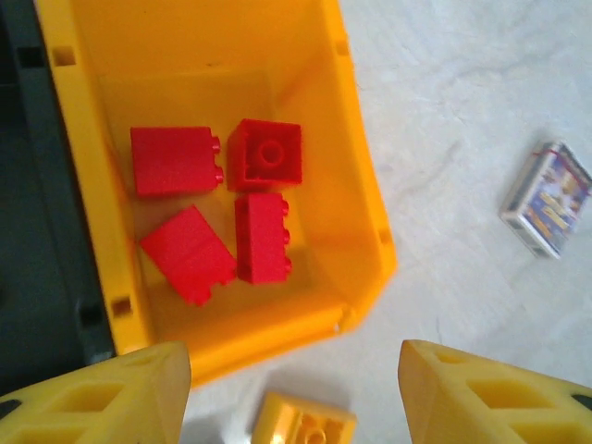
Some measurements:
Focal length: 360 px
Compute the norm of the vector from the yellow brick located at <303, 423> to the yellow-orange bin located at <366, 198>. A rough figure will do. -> ~14 cm
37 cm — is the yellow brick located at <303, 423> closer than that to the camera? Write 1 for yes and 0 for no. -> 1
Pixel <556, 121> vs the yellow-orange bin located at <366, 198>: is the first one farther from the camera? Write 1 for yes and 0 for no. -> 1
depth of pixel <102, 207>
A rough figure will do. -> ~13 cm
